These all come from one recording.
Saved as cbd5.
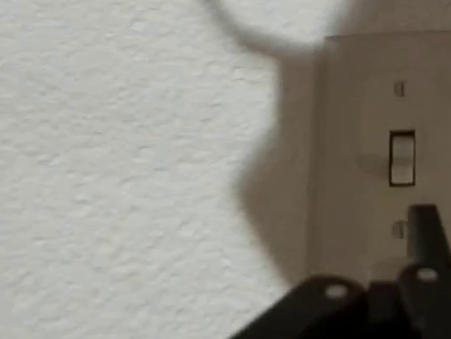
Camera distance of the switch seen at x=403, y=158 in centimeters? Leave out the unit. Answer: 24.1
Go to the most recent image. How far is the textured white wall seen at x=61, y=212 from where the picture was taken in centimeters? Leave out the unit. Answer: 28.7
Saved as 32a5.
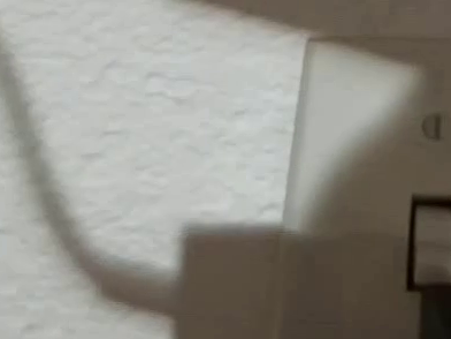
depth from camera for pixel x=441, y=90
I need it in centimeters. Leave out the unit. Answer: 20.5
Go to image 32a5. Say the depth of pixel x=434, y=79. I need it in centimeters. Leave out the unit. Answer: 20.7
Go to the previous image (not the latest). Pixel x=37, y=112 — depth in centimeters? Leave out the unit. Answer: 30.8
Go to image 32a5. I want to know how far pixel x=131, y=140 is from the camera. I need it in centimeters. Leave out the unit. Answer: 21.6
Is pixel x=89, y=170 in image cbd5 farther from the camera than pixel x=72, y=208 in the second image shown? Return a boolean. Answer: True
